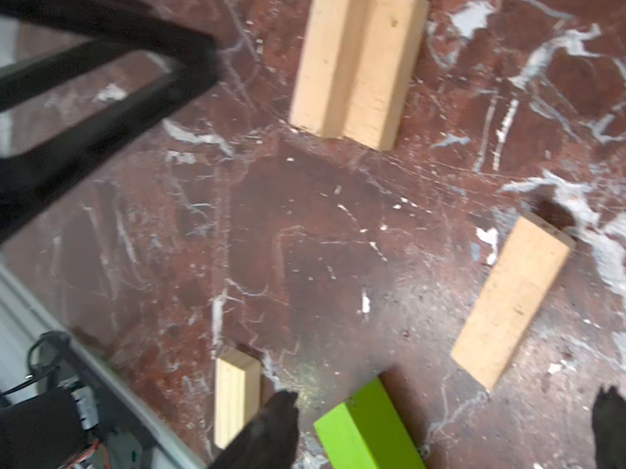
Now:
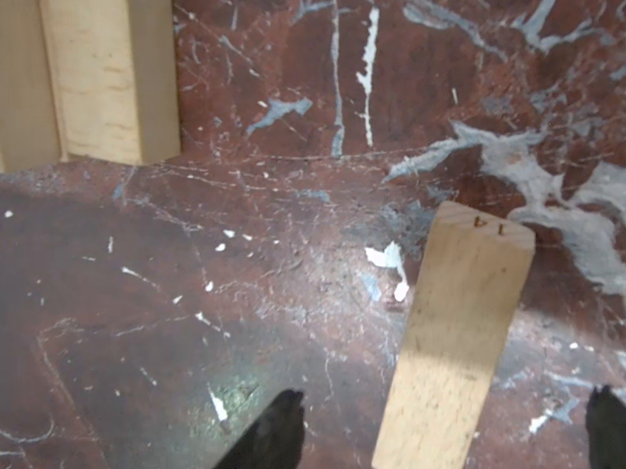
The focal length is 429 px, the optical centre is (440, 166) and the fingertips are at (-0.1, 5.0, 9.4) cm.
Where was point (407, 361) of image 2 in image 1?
[484, 298]
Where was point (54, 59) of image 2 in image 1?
[353, 89]
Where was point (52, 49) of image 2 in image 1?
[354, 84]
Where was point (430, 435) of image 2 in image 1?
[488, 343]
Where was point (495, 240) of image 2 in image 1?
[550, 235]
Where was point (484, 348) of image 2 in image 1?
[531, 297]
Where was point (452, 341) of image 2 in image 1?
[514, 288]
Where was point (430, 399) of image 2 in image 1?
[493, 319]
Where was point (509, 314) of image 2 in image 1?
[549, 280]
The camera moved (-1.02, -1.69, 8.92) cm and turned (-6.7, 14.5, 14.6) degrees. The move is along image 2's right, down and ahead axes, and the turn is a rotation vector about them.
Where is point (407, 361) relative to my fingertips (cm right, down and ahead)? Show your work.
Same point in image 1: (484, 298)
Lens distortion: small
Corrected for the turn = (484, 298) rotated by (6.7, -14.5, -14.6) degrees = (401, 244)
Shift in y = 244 - 361 = -117 px
Pixels from centre = 244 - 166 = 78 px
Depth = (focal length * move down - pixels from centre * move ahead) / shift = (429 * (-1.69) - 78 * 8.92) / (-117) = (-725.01 - 695.76) / (-117) = -1420.77 / (-117) = 12.1 cm
Right of the camera ≈ -0.9 cm
Down from the camera ≈ 5.1 cm
From the fingertips = (right, down, depth) - fingertips = (-0.9, 5.1, 12.1) - (-0.1, 5.0, 9.4) = (-0.8, 0.1, 2.7) cm
Between the fingers? no
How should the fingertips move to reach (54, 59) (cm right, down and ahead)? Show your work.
Same point in image 1: (353, 89)
Lens distortion: small
Corrected for the turn = (353, 89) rotated by (6.7, -14.5, -14.6) degrees = (202, 69)
Shift in x = 202 - 54 = 148 px
Pixels from centre = 202 - 440 = -238 px
Depth = (focal length * move right - pixels from centre * move ahead) / shift = (429 * (-1.02) - (-238) * 8.92) / 148 = (-437.58 - (-2122.96)) / 148 = 1685.38 / 148 = 11.4 cm
Right of the camera = (x - centre x) * depth / focal length = (54 - 440) * 11.4 / 429 = -10.3 cm
Down from the camera = (y - centre y) * depth / focal length = (59 - 166) * 11.4 / 429 = -2.8 cm
From the fingertips = (right, down, depth) - fingertips = (-10.3, -2.8, 11.4) - (-0.1, 5.0, 9.4) = (-10.2, -7.8, 2.0) cm
Between the fingers? no
